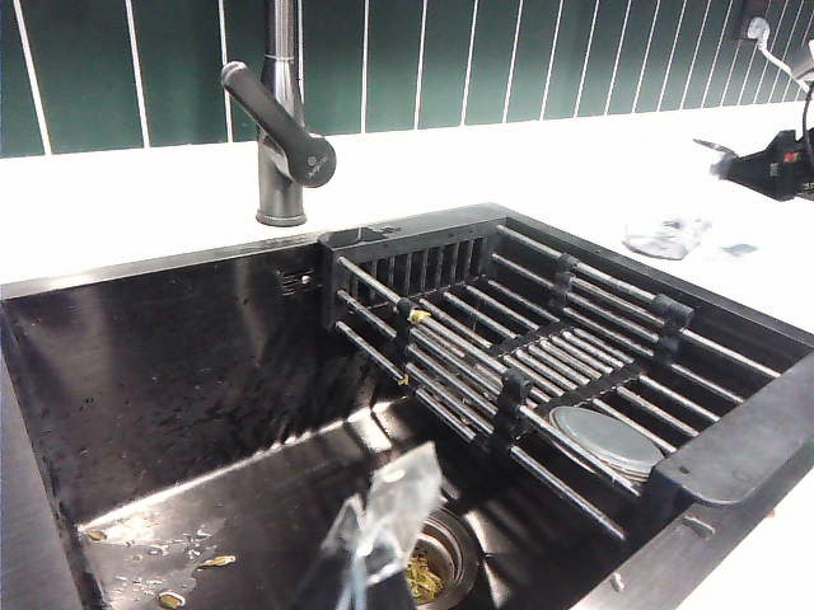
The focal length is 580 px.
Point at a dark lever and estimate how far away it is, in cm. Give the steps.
Location: (309, 153)
Opposite edges: (237, 61), (325, 182)
Size in the image = √((325 - 237)² + (182 - 61)²) = 150 px
Real size ≈ 11.0 cm
Distance = focal length · real size / size in the image = 580 · 11.0 / 150 = 42.5 cm
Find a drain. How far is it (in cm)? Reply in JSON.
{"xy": [445, 562], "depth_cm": 47.4}
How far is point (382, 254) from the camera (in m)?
0.517
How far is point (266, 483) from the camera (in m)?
0.527
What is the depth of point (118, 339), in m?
0.423
